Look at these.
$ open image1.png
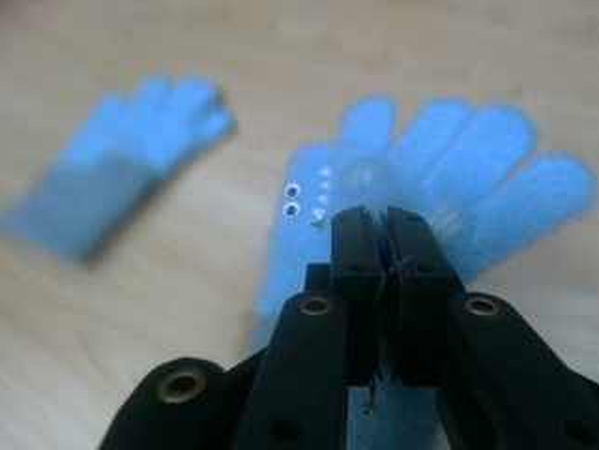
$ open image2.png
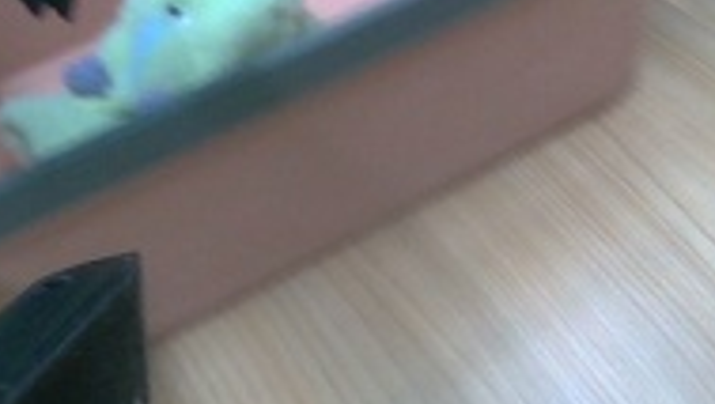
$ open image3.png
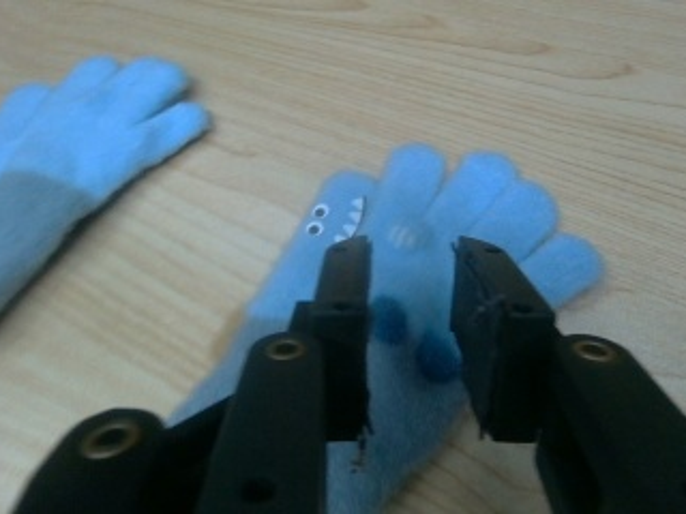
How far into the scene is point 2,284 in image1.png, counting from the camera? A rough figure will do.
Approximately 22 cm.
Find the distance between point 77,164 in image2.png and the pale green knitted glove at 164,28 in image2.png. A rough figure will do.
It comes to 11 cm.
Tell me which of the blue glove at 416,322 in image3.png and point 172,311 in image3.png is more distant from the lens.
Point 172,311 in image3.png is further away.
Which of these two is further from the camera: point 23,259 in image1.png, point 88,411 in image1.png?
Point 23,259 in image1.png is further away.
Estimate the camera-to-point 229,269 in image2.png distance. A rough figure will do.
Approximately 26 cm.
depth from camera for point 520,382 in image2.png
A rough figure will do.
About 23 cm from the camera.
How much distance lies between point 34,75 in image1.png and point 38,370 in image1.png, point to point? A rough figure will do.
~21 cm
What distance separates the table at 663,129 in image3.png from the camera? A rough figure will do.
I'd estimate 16 cm.
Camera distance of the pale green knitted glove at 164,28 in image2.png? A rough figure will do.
The pale green knitted glove at 164,28 in image2.png sits about 30 cm away.
